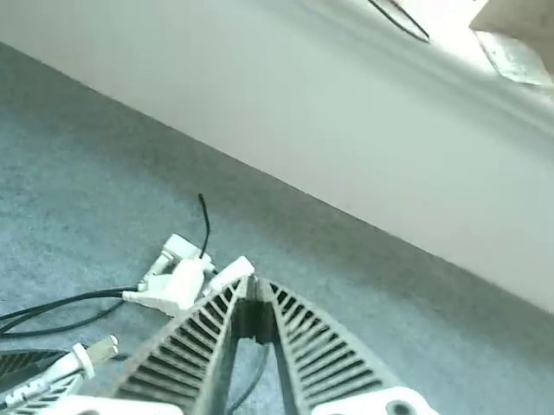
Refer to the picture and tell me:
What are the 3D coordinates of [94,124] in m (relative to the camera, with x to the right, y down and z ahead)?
(-0.243, -0.104, 0.490)

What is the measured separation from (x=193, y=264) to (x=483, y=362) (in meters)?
0.37

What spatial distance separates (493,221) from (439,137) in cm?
14.2

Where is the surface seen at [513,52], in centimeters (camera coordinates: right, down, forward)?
(20.6, -14.3, 36.0)

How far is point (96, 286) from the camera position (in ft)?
1.22

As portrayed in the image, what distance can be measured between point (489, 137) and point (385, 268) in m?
0.20

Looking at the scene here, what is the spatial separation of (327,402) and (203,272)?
1.138 feet

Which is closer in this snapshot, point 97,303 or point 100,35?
point 97,303

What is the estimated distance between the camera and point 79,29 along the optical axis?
0.48 meters

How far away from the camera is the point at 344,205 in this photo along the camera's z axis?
1.796ft

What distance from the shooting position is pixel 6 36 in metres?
0.52

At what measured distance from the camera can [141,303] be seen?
37.6cm

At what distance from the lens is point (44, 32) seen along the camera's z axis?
1.644ft

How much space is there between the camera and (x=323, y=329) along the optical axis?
0.10m

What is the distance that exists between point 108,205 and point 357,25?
319 millimetres

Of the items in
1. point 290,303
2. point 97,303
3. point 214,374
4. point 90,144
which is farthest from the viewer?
point 90,144

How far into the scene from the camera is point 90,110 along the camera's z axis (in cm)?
50.1

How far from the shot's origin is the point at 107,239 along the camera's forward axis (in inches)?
15.90

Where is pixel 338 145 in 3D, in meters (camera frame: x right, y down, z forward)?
(0.060, -0.077, 0.484)

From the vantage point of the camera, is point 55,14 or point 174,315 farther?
point 55,14

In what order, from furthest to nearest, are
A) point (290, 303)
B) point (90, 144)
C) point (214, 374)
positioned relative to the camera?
point (90, 144), point (290, 303), point (214, 374)

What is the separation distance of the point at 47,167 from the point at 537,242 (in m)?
0.59

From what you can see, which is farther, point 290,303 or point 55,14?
point 55,14
